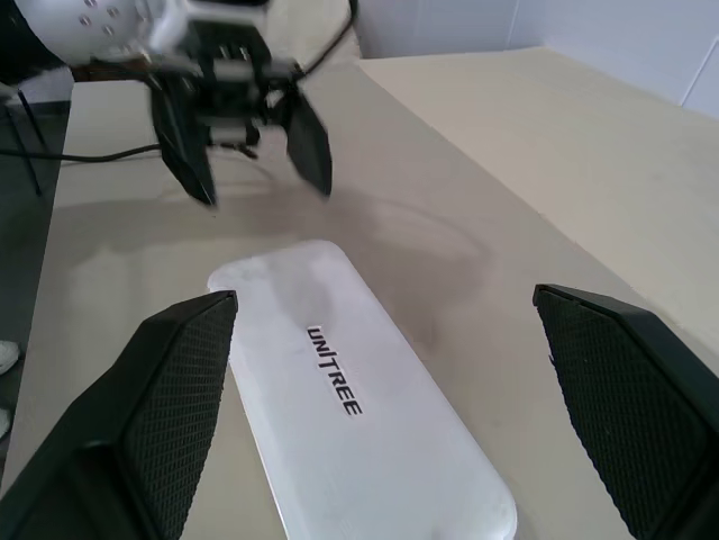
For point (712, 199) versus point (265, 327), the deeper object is point (712, 199).
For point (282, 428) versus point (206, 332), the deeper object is point (282, 428).
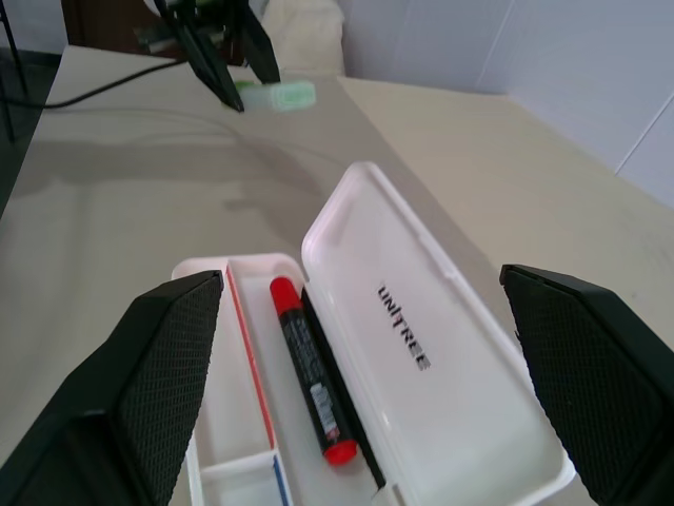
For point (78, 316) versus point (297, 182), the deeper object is point (297, 182).
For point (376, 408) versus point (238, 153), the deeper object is point (238, 153).
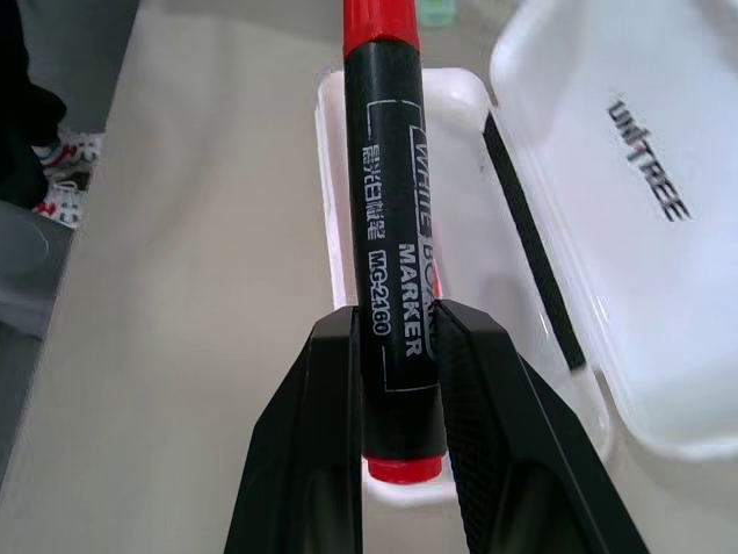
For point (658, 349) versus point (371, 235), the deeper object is point (658, 349).
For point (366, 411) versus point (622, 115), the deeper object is point (622, 115).
